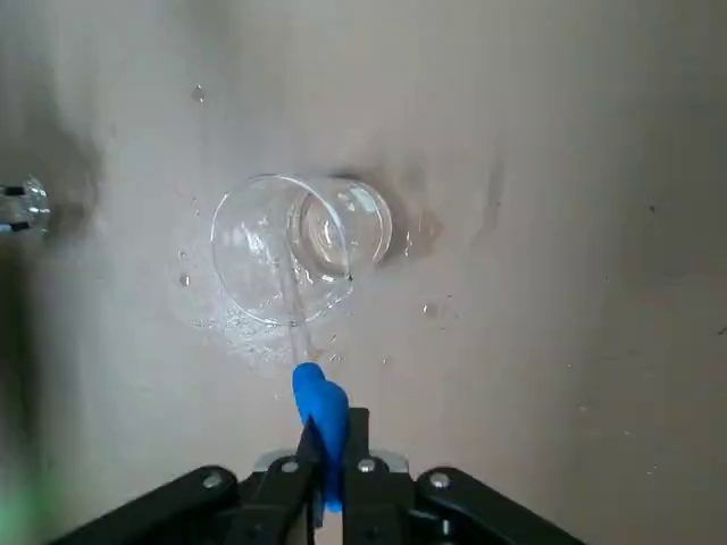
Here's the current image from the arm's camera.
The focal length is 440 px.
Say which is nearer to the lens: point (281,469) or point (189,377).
Point (281,469).
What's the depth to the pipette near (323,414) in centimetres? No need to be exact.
14 centimetres.
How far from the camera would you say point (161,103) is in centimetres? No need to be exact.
40 centimetres.
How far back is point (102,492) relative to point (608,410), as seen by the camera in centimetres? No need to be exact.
19 centimetres.
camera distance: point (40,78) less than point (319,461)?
No.
